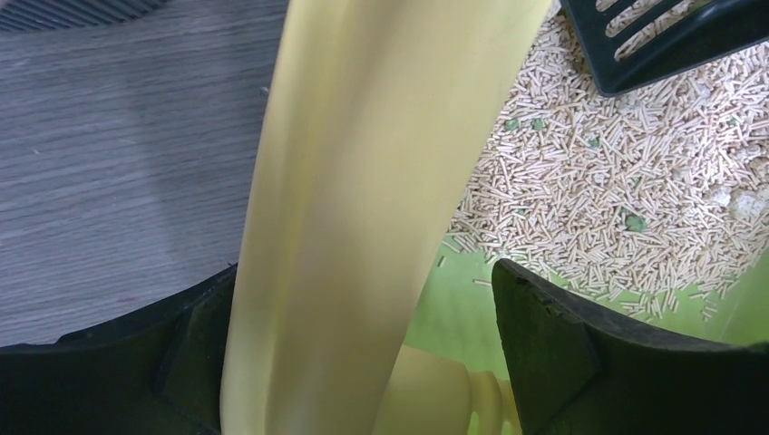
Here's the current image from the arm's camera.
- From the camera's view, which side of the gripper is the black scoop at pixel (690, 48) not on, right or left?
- left
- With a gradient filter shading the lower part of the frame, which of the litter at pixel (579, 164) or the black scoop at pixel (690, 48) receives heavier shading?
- the litter
